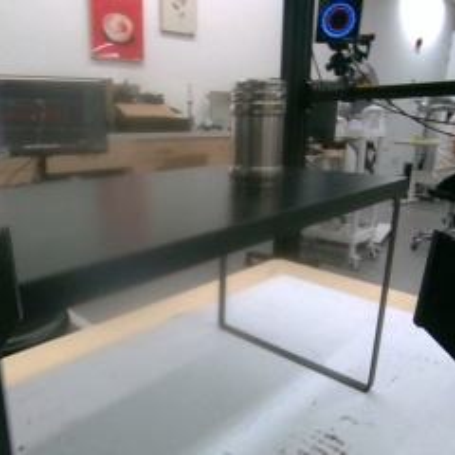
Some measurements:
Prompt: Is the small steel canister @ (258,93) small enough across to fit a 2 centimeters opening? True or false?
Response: False

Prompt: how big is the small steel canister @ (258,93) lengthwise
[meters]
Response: 0.075 meters

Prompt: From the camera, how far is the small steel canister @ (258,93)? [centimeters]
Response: 29.6 centimeters

